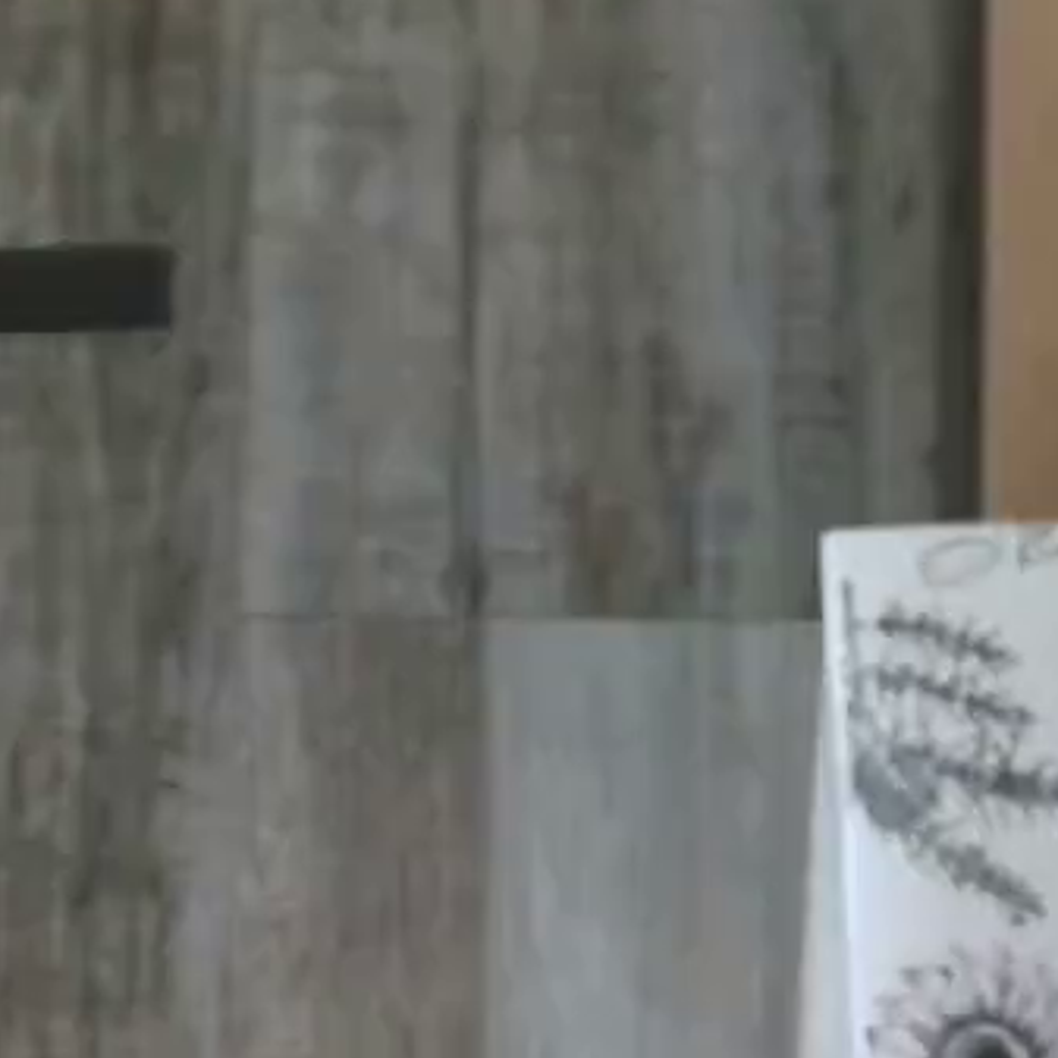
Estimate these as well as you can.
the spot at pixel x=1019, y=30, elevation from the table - 0.0 cm.
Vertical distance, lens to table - 33.8 cm.
